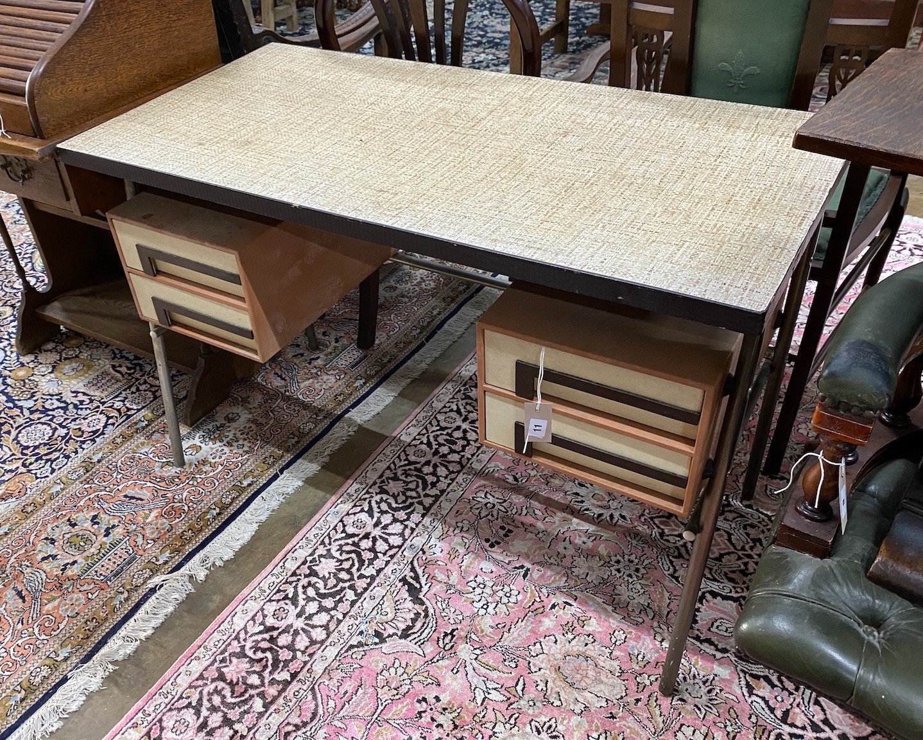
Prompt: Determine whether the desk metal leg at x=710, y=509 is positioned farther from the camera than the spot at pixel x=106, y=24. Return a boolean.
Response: false

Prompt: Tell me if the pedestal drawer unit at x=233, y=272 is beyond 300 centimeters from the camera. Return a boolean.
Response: false

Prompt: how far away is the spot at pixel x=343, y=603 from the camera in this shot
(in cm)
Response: around 216.8 centimeters

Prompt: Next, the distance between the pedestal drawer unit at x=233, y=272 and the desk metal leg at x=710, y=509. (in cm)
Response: around 93.2 centimeters

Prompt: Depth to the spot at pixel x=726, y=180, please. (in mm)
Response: around 1793 millimeters

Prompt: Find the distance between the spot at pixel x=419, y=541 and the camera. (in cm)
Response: around 229.7 centimeters

